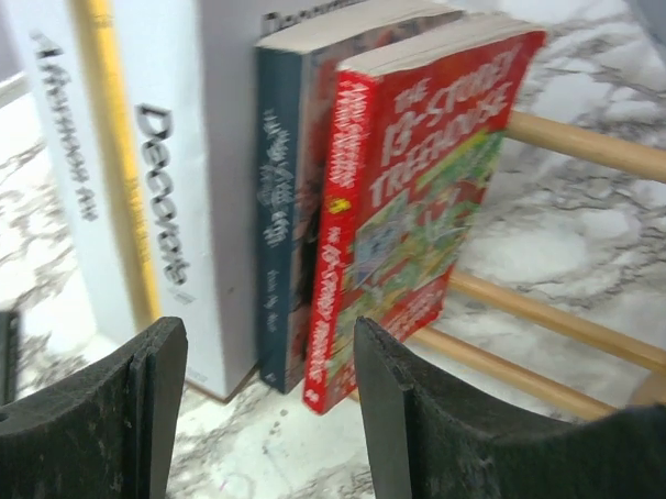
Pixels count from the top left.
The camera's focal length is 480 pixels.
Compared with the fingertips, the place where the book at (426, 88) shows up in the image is higher.
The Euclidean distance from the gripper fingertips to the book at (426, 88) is 10.8 centimetres.
